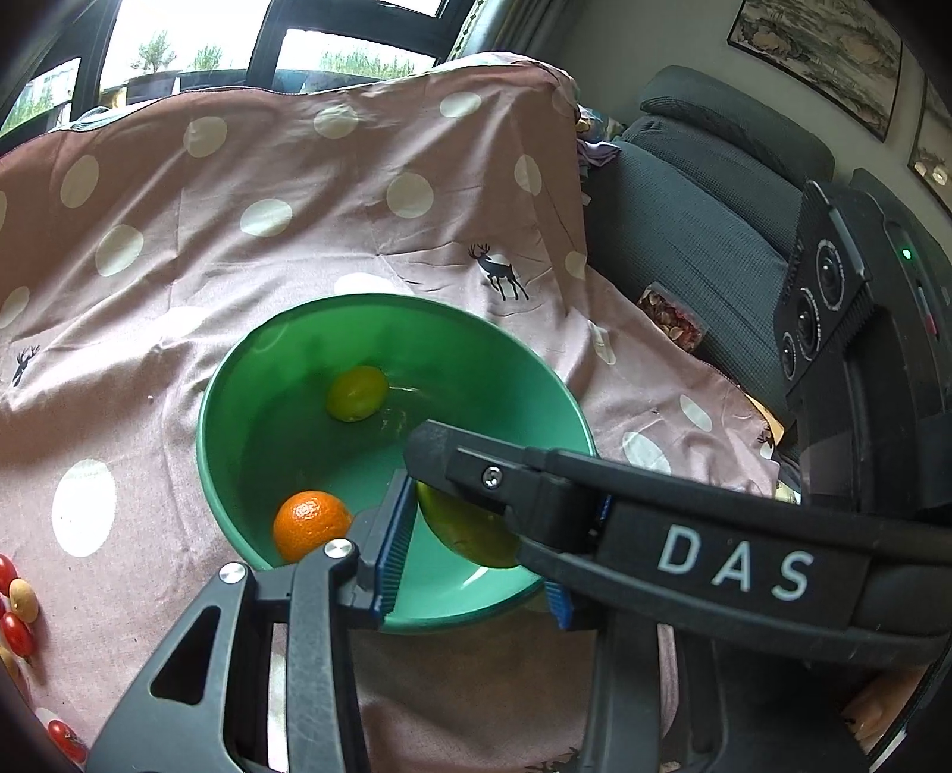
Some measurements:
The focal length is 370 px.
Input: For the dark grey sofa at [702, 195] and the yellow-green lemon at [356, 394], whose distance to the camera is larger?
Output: the dark grey sofa
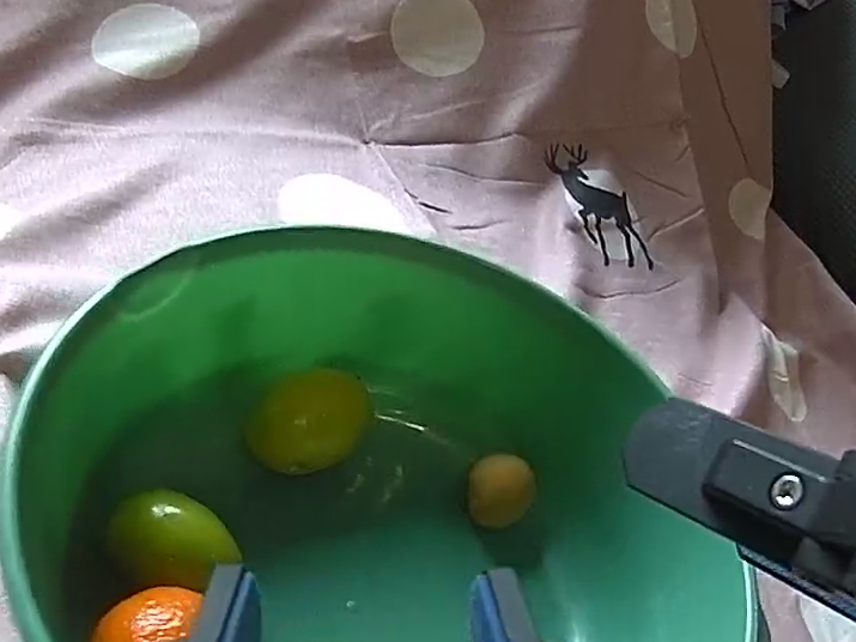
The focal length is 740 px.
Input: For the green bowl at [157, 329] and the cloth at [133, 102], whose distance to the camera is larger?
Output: the cloth
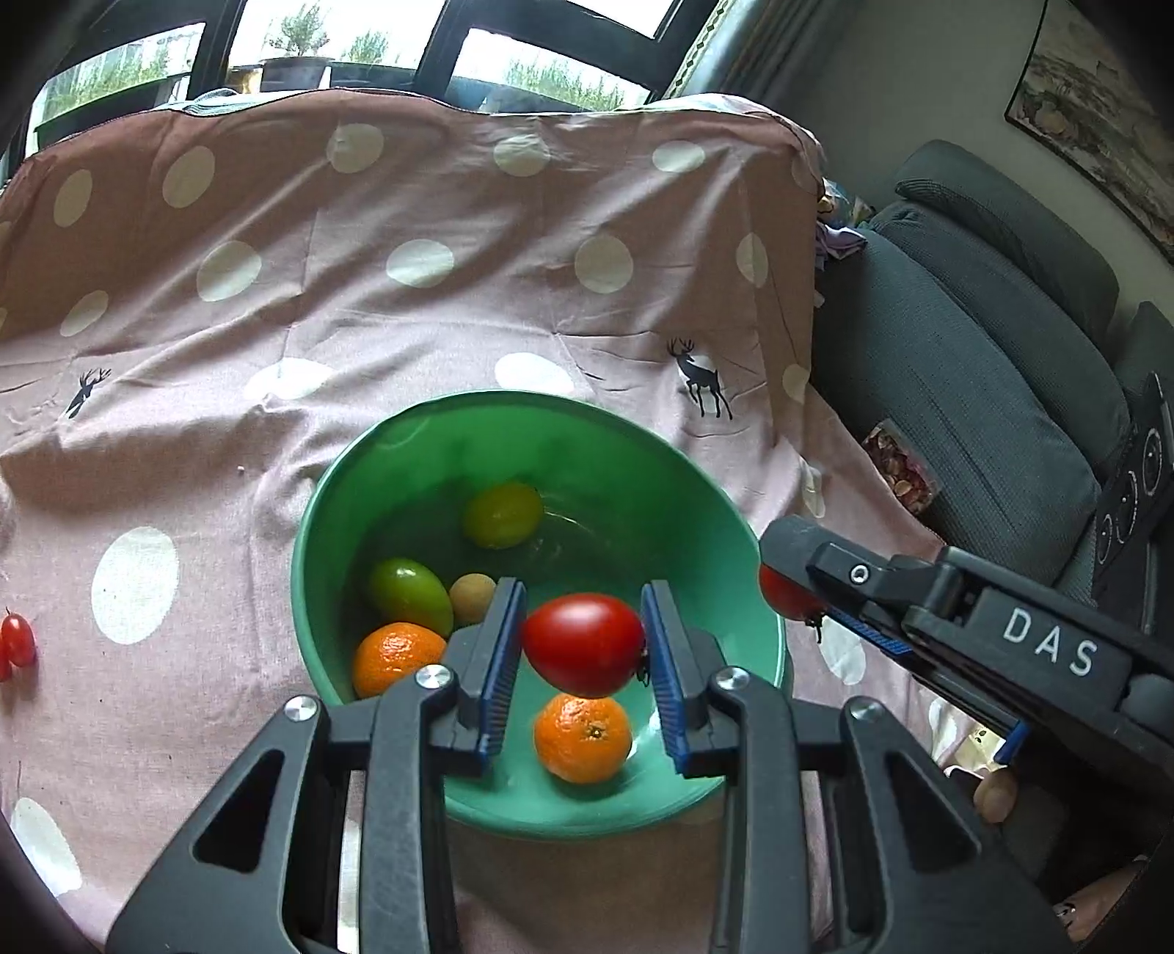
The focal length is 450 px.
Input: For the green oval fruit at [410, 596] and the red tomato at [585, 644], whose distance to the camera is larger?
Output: the green oval fruit
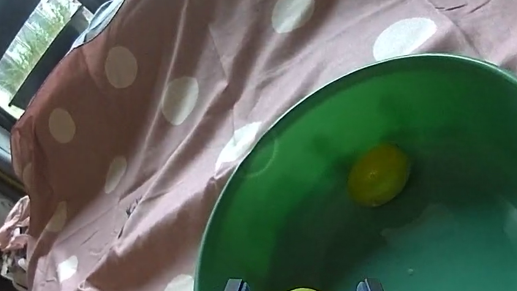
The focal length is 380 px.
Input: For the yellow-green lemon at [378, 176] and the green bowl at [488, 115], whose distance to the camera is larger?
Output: the yellow-green lemon
